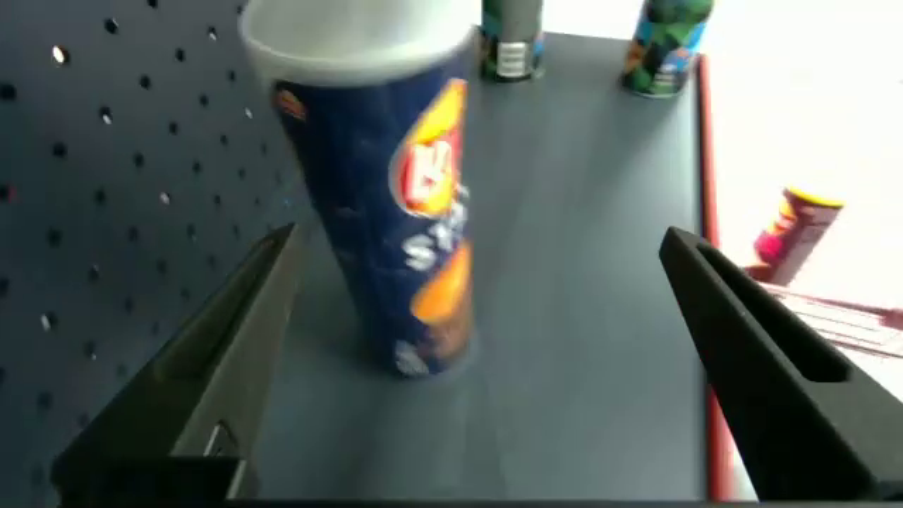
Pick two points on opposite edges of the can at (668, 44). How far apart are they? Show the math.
Actual span ≈ 5.6 cm
Endpoints: (635, 34), (696, 53)
Apparent span = √((696 - 635)² + (53 - 34)²) = 64 px
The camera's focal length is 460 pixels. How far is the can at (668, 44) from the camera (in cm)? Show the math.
Distance = focal length · actual span / apparent span = 460 · 5.6 / 64 = 40.2 cm
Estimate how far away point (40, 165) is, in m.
0.181
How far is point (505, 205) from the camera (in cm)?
36.4
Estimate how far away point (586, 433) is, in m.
0.248
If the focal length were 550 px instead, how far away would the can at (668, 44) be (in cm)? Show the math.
Distance = focal length · actual span / apparent span = 550 · 5.6 / 64 = 48.1 cm
